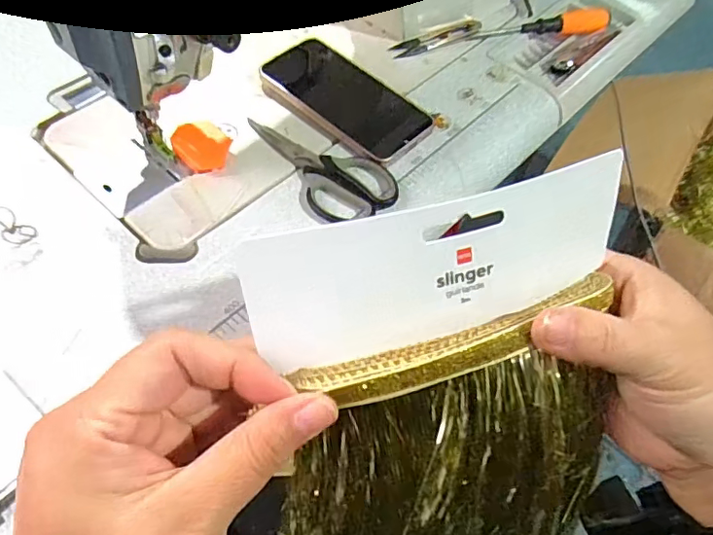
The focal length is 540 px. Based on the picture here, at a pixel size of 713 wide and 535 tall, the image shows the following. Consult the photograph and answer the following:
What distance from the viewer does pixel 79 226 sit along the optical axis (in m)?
0.396

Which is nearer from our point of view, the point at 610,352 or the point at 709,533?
the point at 610,352

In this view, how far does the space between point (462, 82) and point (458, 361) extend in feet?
1.294

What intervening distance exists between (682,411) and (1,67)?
1.907ft

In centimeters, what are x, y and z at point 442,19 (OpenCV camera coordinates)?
(8.6, -24.7, 54.9)

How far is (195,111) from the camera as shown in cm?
47.7

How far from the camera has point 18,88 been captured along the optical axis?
0.480 meters

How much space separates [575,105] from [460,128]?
0.475 feet

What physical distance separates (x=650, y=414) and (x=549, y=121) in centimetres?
36.8

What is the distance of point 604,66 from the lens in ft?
1.878

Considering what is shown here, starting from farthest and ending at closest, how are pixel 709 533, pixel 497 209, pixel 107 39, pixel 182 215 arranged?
1. pixel 182 215
2. pixel 107 39
3. pixel 709 533
4. pixel 497 209

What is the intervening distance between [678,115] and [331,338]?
3.237 feet

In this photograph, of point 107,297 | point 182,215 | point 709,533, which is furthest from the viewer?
point 182,215

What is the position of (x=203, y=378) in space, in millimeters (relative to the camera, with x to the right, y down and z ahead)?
(-52, 38, 184)

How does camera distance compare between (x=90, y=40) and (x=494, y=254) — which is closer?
(x=494, y=254)

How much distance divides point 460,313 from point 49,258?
0.307 m

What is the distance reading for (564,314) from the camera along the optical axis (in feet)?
0.662

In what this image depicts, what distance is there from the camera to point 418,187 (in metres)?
0.445

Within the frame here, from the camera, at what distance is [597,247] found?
0.788 feet

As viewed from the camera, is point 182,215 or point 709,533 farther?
point 182,215

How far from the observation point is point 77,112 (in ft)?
1.550

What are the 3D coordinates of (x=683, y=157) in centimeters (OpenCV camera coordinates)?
(55.9, -18.8, 93.3)

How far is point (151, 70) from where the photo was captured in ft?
1.183
